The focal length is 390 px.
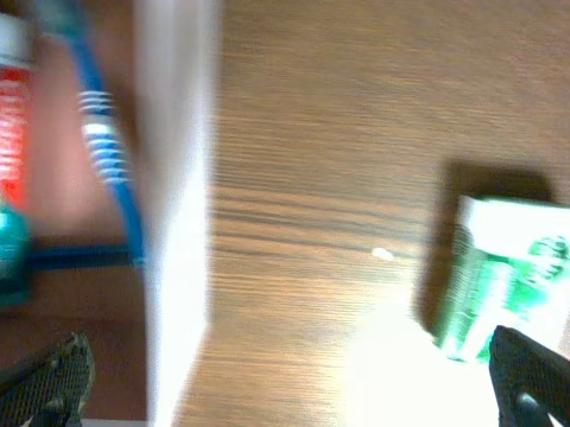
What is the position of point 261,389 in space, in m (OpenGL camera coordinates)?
(-0.014, -0.108, -0.234)

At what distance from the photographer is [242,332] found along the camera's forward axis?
22.6 centimetres

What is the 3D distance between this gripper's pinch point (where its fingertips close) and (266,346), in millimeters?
141

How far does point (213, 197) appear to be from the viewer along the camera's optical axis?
208mm

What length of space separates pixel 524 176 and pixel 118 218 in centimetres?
22.0

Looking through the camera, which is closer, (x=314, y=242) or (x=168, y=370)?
(x=168, y=370)

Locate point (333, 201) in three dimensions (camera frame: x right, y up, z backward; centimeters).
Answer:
(2.6, 0.7, -20.9)

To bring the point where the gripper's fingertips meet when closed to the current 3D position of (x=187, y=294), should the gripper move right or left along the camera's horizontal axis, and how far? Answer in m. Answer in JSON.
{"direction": "left", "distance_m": 0.042}

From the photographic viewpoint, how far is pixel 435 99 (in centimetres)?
19.9

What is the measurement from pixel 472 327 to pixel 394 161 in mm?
93

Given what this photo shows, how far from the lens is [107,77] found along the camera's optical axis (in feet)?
0.631

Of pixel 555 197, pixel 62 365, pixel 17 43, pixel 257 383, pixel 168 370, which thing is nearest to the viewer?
pixel 62 365

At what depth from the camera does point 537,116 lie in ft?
0.658

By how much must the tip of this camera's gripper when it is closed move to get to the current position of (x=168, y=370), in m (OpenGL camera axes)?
(-0.040, -0.022, -0.041)

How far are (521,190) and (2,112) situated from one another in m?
0.267

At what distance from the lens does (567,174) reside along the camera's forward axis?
0.678 ft

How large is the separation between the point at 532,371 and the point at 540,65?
0.180 meters

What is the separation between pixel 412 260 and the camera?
8.52 inches

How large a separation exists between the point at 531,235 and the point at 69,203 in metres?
0.236

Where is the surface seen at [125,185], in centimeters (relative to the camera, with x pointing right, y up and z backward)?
(-8.1, 1.4, -19.4)

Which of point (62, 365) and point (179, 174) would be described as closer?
point (62, 365)

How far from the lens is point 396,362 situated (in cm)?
23.0

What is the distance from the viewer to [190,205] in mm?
169

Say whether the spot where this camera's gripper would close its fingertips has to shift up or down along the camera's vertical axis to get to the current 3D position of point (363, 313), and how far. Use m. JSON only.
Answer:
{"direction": "down", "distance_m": 0.023}

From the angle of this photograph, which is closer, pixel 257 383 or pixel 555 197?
pixel 555 197

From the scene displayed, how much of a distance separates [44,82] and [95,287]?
0.371 feet

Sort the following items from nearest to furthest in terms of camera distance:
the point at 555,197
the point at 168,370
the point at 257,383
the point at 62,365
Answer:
the point at 62,365, the point at 168,370, the point at 555,197, the point at 257,383
